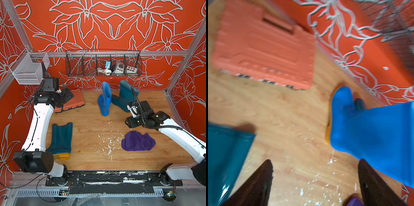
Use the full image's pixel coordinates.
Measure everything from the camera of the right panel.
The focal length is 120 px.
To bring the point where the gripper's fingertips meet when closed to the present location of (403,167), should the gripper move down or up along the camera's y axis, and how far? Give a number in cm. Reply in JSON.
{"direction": "down", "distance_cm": 7.9}

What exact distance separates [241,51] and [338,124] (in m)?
0.360

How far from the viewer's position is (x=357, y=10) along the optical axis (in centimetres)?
34.1

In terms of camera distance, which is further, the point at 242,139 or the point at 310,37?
the point at 310,37

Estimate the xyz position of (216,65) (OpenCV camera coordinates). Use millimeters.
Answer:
(-220, -83, 275)

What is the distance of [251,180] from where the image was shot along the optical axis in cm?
7.7

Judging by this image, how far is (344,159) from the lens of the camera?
47.7 centimetres

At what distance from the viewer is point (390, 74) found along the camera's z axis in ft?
1.622

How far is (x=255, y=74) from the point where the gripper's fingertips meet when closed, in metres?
0.283

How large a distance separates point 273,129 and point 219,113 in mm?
142

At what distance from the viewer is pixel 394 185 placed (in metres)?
0.619

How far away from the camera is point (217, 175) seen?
27.6 cm

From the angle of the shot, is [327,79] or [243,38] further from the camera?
[327,79]

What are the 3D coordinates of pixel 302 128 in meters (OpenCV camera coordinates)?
(-0.029, 0.082, 0.406)

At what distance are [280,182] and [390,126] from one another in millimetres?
345

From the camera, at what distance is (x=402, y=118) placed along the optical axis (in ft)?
0.880

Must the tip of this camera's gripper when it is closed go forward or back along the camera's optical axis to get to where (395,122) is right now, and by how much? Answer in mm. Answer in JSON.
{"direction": "forward", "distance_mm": 181}

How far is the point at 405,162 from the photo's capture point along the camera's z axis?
238mm

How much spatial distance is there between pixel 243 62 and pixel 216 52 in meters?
0.056

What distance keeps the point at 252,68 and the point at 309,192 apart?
40.4 cm

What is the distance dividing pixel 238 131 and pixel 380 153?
14.48 inches

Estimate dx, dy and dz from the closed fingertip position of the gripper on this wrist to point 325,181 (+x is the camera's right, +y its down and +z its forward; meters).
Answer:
(0.050, 0.219, 0.331)

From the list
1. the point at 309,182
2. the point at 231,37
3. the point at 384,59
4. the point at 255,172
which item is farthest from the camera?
the point at 384,59

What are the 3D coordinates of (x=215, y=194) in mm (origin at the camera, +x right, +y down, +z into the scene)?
(-213, 191, 270)

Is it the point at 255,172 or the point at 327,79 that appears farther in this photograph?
the point at 327,79

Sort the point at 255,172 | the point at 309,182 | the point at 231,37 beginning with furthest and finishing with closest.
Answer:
the point at 309,182 → the point at 231,37 → the point at 255,172

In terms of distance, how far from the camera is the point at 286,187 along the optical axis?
364mm
